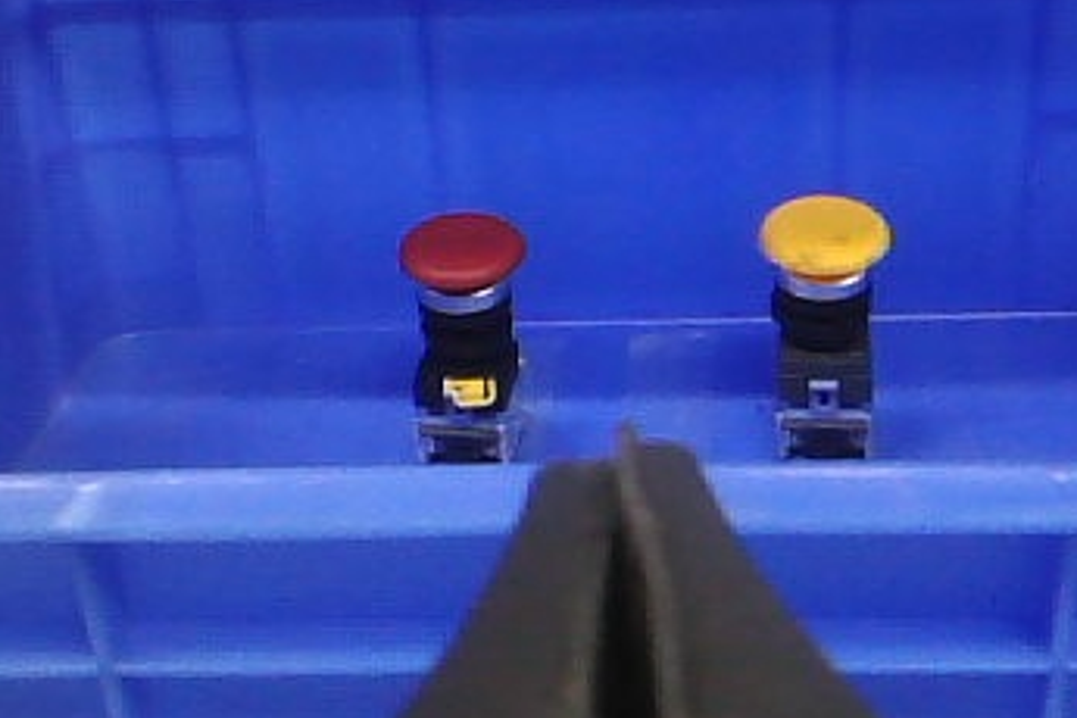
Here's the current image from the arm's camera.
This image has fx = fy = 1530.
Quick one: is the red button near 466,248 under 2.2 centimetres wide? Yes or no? No
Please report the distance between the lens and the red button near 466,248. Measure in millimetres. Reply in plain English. In this image, the depth of the red button near 466,248 is roughly 466 millimetres.
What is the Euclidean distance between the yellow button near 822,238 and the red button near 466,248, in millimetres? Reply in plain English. Going straight from the yellow button near 822,238 to the red button near 466,248 covers 107 millimetres.
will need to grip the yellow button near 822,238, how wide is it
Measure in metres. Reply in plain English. The real-world width of the yellow button near 822,238 is close to 0.038 metres.
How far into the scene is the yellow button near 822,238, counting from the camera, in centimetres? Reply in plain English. The range from the camera to the yellow button near 822,238 is 45.5 centimetres.
